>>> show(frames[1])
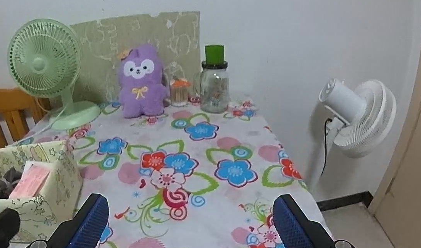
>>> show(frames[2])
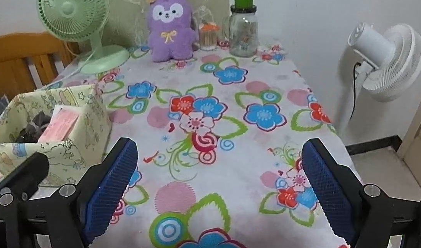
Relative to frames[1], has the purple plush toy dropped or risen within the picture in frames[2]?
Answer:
Risen.
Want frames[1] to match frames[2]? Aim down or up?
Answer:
Down.
